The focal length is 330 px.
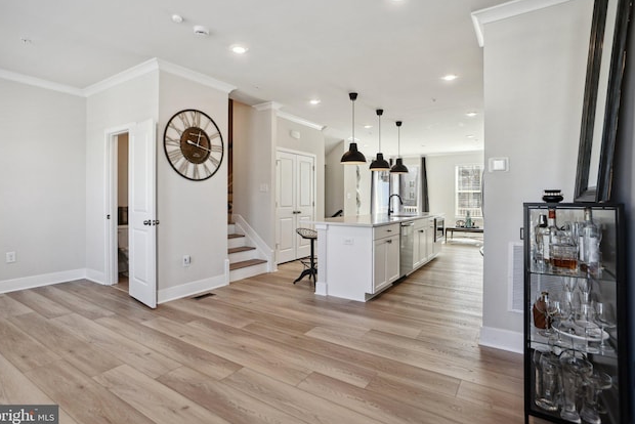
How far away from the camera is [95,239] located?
4.54 m

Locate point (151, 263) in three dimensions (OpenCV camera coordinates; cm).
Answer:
(-176, 55, 346)

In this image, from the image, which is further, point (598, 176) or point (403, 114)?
point (403, 114)

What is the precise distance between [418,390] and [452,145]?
852 cm

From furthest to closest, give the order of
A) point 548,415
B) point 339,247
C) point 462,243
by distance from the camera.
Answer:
point 462,243
point 339,247
point 548,415

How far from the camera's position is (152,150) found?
3436 millimetres

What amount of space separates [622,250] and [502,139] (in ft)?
4.06

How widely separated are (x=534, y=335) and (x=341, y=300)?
2184 millimetres

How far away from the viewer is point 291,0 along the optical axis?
8.12 feet

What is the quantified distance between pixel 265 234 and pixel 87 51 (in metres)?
3.19

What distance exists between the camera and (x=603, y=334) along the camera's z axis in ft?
5.36

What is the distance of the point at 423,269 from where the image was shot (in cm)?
556

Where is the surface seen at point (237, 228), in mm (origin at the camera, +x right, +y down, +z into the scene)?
(-1379, 289, 5618)

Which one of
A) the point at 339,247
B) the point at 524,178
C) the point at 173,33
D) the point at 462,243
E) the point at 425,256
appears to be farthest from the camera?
the point at 462,243

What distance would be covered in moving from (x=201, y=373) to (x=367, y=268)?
2.06 meters

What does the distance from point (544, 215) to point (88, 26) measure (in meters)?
3.75

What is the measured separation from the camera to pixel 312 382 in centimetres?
209

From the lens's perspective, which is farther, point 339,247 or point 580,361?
point 339,247

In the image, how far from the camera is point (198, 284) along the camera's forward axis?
4095 millimetres

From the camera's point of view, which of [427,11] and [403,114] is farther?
[403,114]

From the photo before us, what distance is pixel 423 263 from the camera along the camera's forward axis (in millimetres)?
5625

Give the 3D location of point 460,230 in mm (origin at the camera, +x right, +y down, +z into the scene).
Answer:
(3972, 528, 9188)

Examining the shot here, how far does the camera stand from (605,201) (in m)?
1.79
